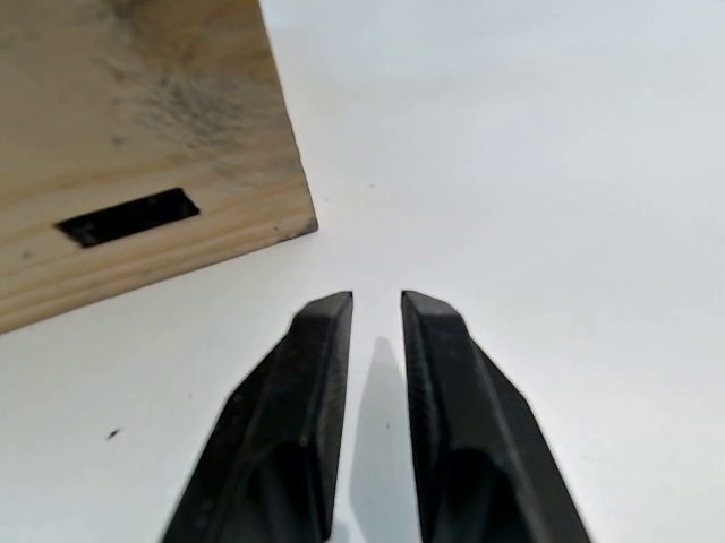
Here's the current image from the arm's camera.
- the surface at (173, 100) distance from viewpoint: 0.092 m
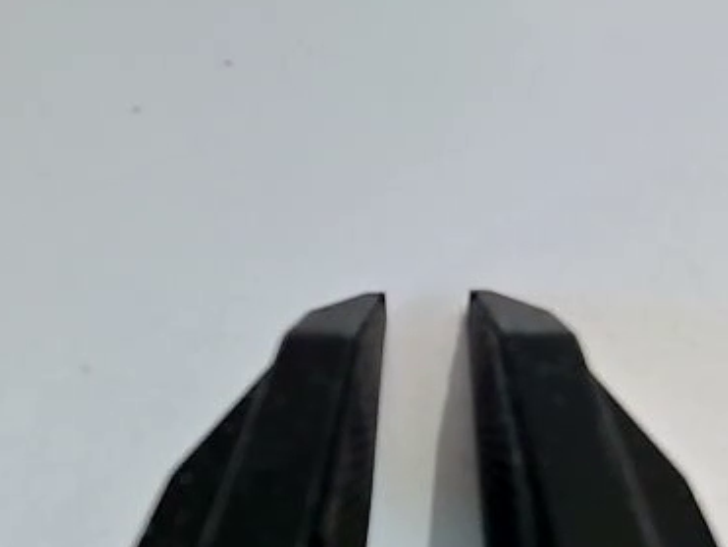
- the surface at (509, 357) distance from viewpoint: 0.074 m
